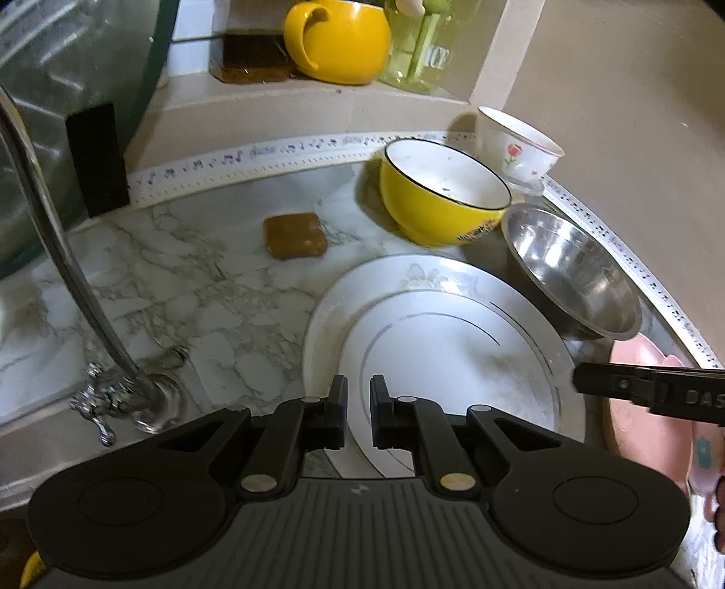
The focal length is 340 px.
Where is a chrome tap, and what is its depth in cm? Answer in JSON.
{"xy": [68, 271], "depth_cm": 9.1}
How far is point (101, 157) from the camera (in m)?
0.138
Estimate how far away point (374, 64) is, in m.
0.258
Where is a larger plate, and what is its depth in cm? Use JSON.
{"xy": [362, 281], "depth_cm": 23.2}
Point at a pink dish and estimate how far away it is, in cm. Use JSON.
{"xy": [630, 426], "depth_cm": 23.3}
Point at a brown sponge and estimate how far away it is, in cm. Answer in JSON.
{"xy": [297, 236], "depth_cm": 27.8}
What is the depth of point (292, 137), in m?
0.266
